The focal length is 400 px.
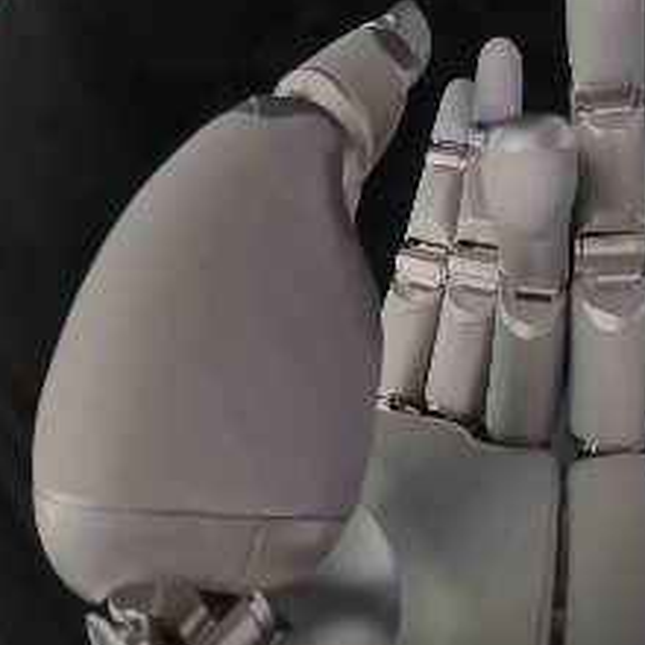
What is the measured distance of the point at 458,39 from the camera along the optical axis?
0.510m

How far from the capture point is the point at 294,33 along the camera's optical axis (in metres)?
0.574

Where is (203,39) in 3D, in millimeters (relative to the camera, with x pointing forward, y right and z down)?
(632, -229, -406)

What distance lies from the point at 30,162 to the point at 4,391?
0.448 m

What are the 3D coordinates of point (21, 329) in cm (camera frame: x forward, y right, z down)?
(78.1, -68.3, 5.8)

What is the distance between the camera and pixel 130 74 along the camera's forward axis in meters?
0.687

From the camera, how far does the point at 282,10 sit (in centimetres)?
58.2

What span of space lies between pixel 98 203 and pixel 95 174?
53 millimetres

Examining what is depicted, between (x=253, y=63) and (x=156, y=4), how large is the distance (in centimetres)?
30.2

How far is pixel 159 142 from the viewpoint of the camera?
65.8cm

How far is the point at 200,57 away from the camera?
63.4cm

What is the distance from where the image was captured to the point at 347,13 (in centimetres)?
54.5

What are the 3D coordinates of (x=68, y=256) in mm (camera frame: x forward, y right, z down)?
(730, -524, -79)

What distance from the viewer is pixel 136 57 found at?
683mm

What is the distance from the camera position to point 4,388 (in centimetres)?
80.8

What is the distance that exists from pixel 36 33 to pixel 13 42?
0.143 m
